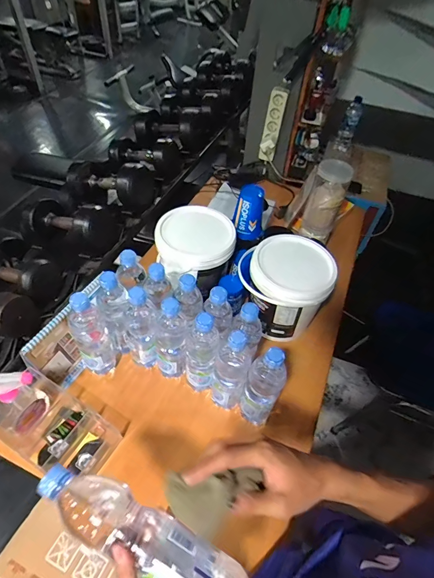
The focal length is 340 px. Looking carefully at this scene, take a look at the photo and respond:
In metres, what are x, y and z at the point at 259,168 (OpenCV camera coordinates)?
(0.188, -0.538, 1.521)

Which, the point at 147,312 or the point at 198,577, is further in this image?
the point at 147,312

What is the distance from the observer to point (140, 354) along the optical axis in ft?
2.431

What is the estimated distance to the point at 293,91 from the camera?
137.4 cm

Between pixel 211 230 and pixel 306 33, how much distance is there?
3.473ft

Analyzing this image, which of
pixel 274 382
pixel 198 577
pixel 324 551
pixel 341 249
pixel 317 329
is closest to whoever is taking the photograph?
pixel 198 577

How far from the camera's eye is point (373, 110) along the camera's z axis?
6.600 feet

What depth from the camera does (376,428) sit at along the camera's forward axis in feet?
5.209

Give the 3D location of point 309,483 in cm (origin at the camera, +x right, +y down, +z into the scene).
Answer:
(9.1, 19.3, 33.7)

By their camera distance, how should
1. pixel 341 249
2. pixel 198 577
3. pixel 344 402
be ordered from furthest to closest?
pixel 344 402 > pixel 341 249 > pixel 198 577

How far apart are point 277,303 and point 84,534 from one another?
0.518 meters

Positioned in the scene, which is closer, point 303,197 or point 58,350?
point 58,350

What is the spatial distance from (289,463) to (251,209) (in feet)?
2.085

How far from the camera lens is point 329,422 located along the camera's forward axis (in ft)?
5.192

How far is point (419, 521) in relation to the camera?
1.239ft

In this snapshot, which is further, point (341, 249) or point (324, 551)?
point (341, 249)

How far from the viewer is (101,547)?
34.6cm

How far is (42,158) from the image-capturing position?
247.5cm

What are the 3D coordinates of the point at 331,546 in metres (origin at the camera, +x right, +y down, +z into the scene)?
(0.140, 0.313, 0.414)

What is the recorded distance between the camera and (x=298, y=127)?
145.9cm

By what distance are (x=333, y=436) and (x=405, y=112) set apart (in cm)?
200.4

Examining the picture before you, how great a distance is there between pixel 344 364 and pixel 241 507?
167.1cm

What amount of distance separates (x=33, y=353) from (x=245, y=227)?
22.18 inches
